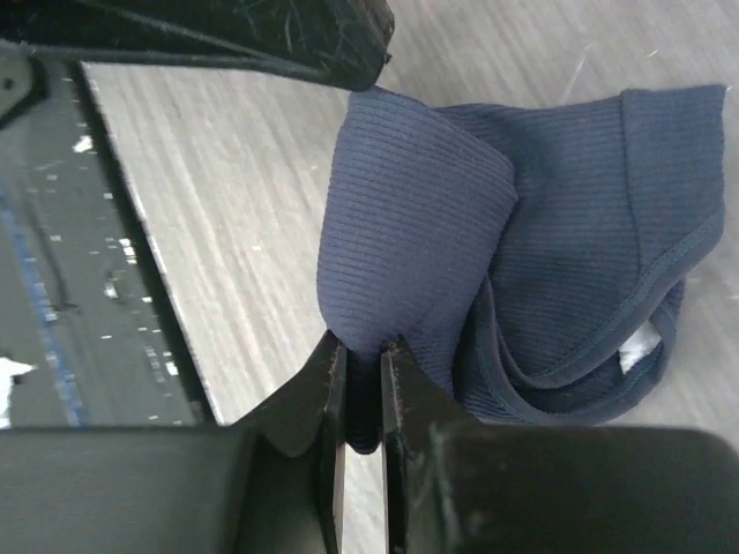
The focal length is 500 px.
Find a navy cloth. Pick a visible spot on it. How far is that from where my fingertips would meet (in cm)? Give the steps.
Where the fingertips would meet: at (362, 344), depth ≈ 14.9 cm
Navy cloth: at (523, 222), depth ≈ 15.6 cm
Ahead = object depth - fingertip depth = 15.6 - 14.9 = 0.7 cm
Right of the fingertips ≈ 5.0 cm
Down from the fingertips ≈ -3.7 cm
Distance = sqrt(ahead^2 + right^2 + down^2) = sqrt(0.7^2 + 5.0^2 + (-3.7)^2) = 6.3 cm
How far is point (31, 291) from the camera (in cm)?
23.8
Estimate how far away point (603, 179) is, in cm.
14.6
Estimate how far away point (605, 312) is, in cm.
14.6
